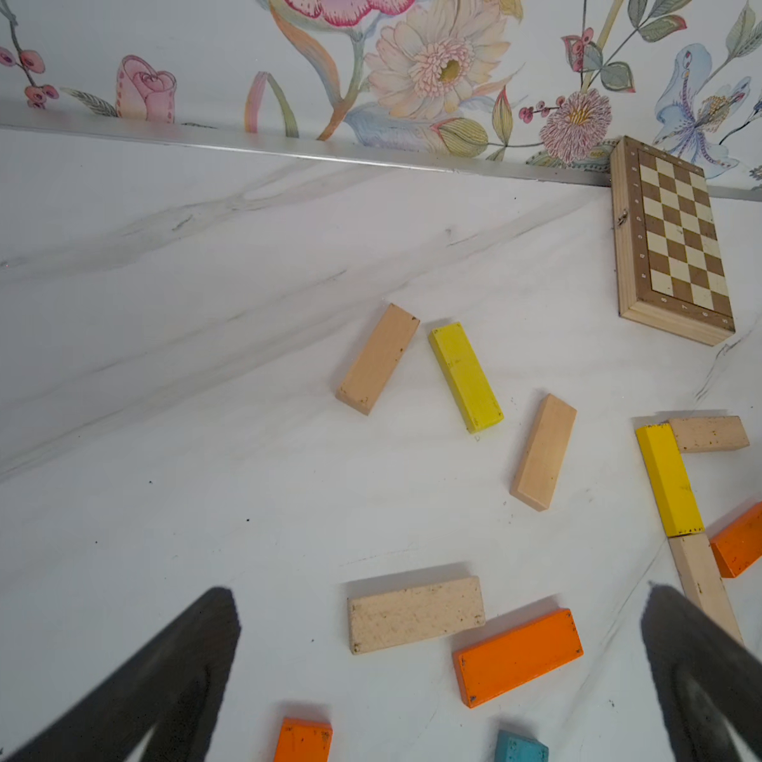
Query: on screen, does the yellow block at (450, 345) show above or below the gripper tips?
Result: In the picture, the yellow block at (450, 345) is above the gripper tips.
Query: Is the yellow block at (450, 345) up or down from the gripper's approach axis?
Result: To aim directly at the yellow block at (450, 345), the end effector must shift, in its own frame, down.
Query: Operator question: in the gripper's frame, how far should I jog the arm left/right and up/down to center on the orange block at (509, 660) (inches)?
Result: The alignment correction needed for the orange block at (509, 660) in the gripper frame is 1.7 inches to the right and 7.8 inches down.
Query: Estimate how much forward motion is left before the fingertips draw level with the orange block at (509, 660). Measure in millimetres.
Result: The approach-axis offset between the TCP and the orange block at (509, 660) is 109 millimetres.
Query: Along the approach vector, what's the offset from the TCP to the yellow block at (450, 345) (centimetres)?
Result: For the fingertips to be even with the yellow block at (450, 345), the arm must advance 27.1 centimetres.
